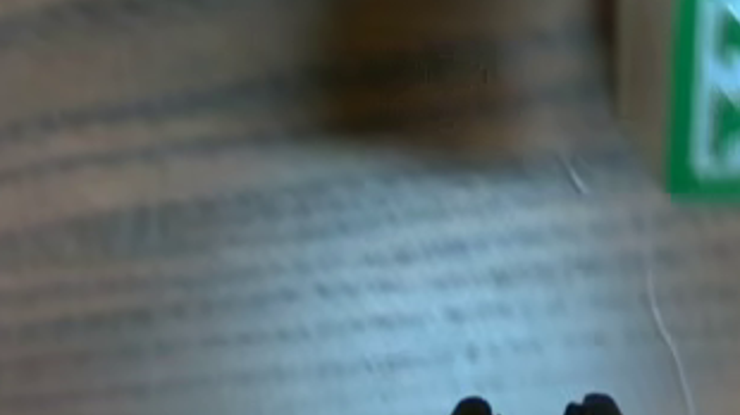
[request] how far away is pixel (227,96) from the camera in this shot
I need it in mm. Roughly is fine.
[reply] The depth is 122 millimetres.
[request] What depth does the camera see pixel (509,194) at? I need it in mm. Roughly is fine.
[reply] Roughly 124 millimetres.
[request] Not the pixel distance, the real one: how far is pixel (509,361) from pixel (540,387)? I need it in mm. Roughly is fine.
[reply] Around 8 millimetres, point to point.
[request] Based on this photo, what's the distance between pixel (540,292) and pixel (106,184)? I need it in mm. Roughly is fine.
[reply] The distance is about 71 millimetres.
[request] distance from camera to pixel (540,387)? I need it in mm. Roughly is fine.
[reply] That's 137 millimetres.
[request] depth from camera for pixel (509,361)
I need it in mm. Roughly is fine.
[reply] Close to 135 millimetres.
